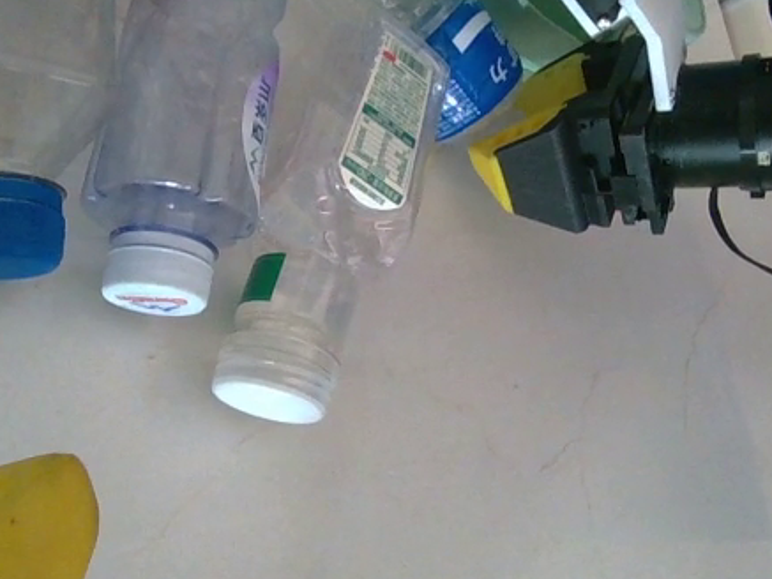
If this photo were mirrored left to right, would the blue-labelled bottle at (174, 177) end up on the right half? -> yes
From the camera's view, which way would the blue-labelled bottle at (174, 177) have to be slid to move it away from the gripper, right or left? -> left
